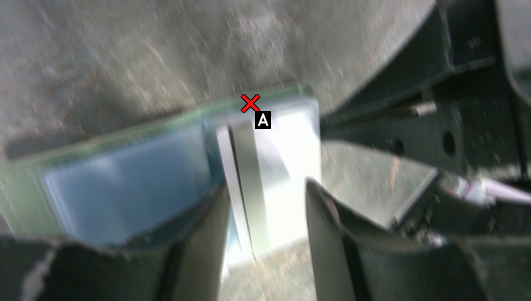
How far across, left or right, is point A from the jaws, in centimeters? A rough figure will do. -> left: 1 cm
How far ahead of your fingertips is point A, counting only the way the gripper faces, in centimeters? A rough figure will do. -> approx. 4 cm
